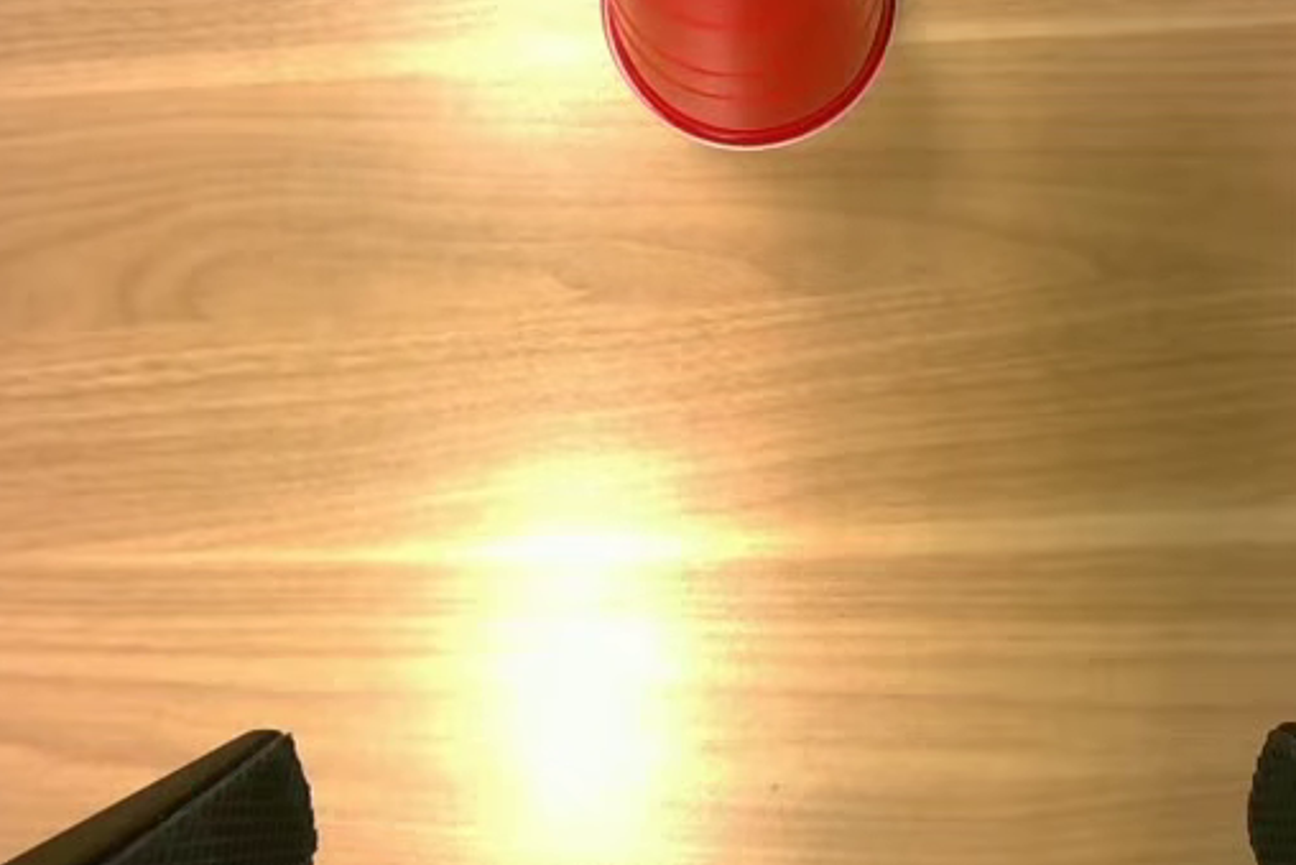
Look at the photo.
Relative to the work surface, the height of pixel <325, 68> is 0.0 inches.
